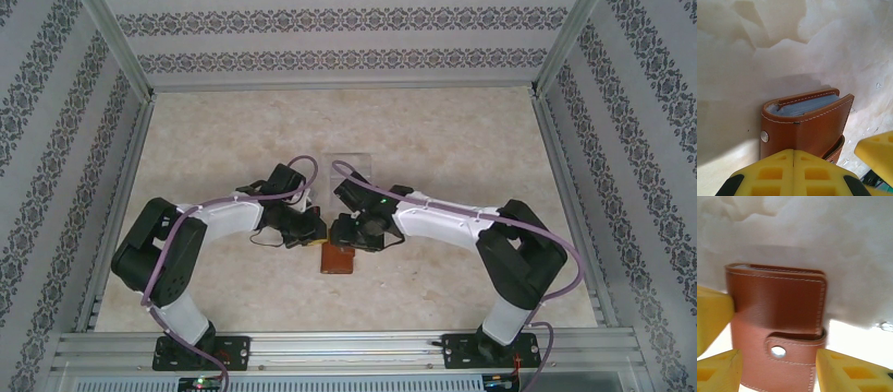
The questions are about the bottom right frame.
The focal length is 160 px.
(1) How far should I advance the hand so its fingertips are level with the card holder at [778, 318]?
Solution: 1.8 cm.
